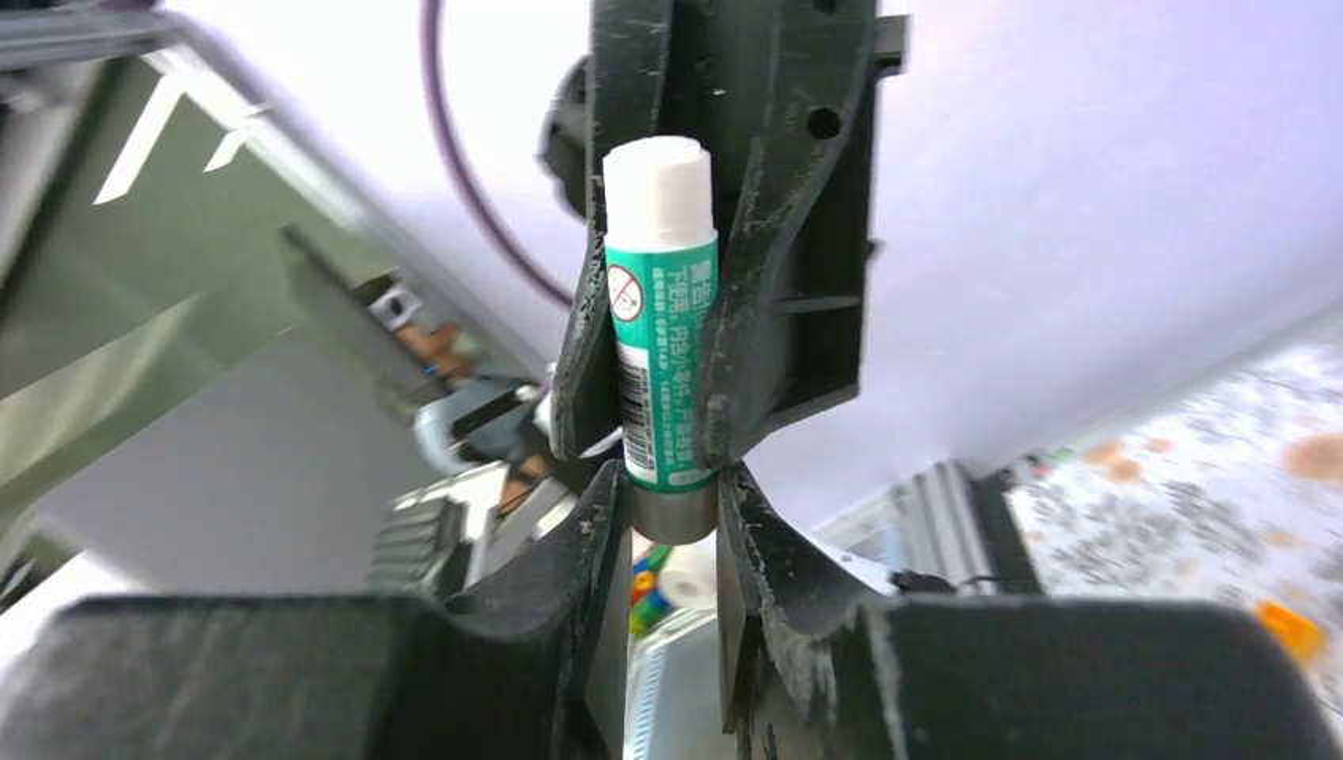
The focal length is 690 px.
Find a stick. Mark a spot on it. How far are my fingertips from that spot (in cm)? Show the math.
Where the fingertips would meet: pixel (674, 472), depth: about 14.9 cm
Stick: pixel (658, 317), depth: about 11.4 cm
Forward = object depth - fingertip depth = 11.4 - 14.9 = -3.5 cm
Right of the fingertips: about -0.2 cm
Down from the fingertips: about -3.0 cm
Straight-line distance = sqrt(forward^2 + right^2 + down^2) = sqrt((-3.5)^2 + (-0.2)^2 + (-3.0)^2) = 4.6 cm
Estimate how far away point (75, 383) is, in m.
3.058
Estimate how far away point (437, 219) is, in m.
0.743
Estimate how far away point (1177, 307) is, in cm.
68.2
